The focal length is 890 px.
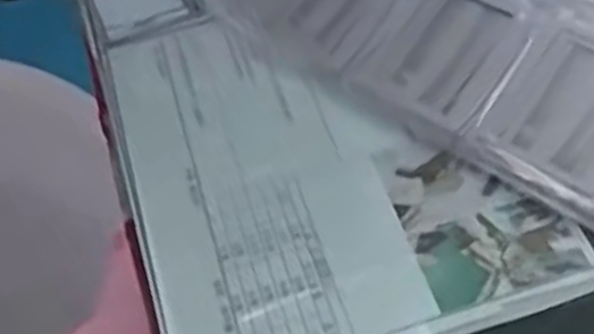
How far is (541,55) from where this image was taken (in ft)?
1.31

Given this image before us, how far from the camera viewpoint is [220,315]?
0.36 m

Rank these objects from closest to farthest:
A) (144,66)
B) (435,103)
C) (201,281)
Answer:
(201,281), (435,103), (144,66)

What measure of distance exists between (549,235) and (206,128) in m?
0.17

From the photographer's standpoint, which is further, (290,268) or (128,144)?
(128,144)

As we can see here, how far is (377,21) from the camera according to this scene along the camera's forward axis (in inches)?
17.20

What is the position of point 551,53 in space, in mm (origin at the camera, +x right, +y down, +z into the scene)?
(117, -52, 398)

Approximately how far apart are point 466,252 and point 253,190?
98 mm

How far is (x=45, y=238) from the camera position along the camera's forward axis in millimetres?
837

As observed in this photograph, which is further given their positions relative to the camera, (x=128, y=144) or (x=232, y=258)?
(x=128, y=144)

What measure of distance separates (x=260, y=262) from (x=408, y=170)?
81 millimetres

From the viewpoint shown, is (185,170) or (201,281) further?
(185,170)

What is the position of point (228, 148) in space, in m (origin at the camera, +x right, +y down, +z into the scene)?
(-0.032, -0.009, 0.420)

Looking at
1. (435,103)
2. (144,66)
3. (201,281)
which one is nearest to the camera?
(201,281)

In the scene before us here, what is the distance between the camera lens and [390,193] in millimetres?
390

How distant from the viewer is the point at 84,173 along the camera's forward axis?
822mm

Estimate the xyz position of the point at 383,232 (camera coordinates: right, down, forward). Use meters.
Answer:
(0.037, 0.028, 0.374)

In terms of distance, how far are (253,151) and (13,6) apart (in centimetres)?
144.7

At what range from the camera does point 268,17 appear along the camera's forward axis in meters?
0.47

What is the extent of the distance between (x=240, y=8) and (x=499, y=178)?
17.5cm

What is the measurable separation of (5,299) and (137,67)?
463 millimetres

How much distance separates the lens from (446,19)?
16.80 inches

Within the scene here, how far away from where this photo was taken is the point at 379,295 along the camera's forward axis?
0.35 metres
